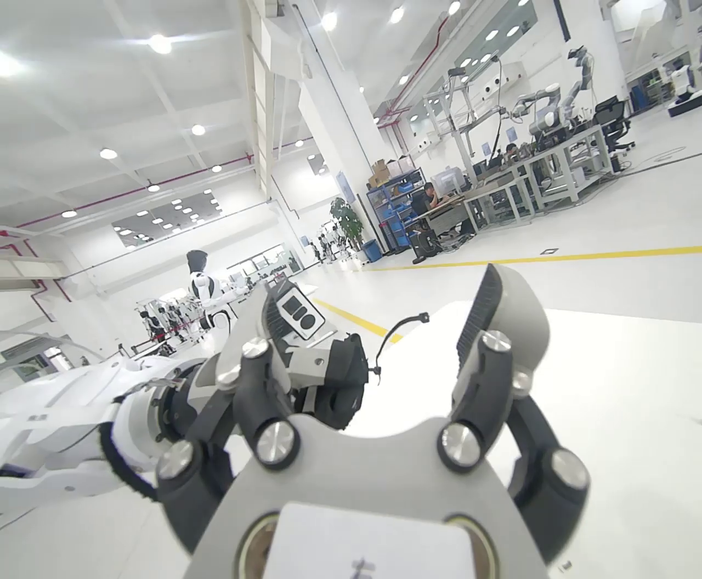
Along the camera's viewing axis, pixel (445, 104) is 413.2cm out.
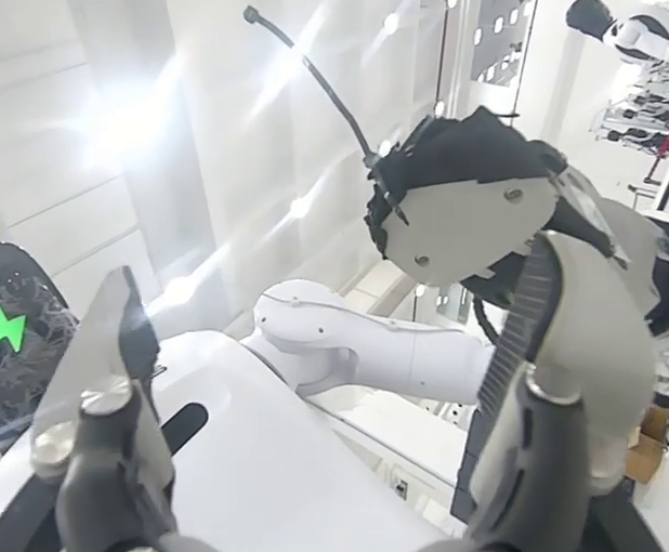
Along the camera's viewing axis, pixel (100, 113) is 464.7cm out.
